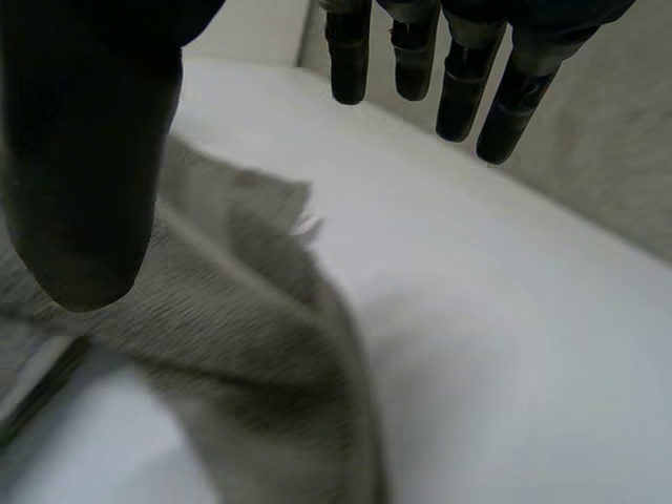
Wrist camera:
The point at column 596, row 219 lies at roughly 23.4 inches from the camera.
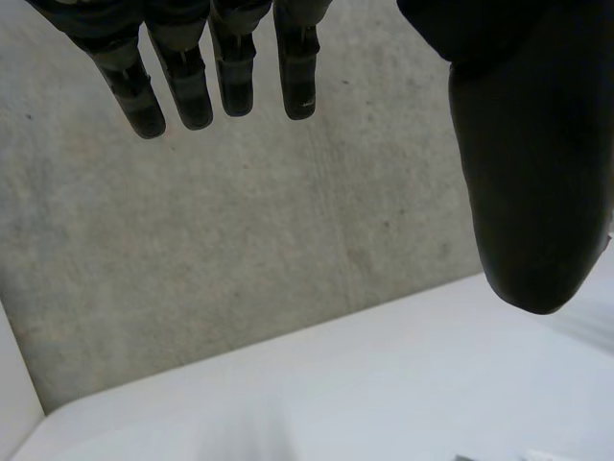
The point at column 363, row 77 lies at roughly 26.9 inches from the camera.
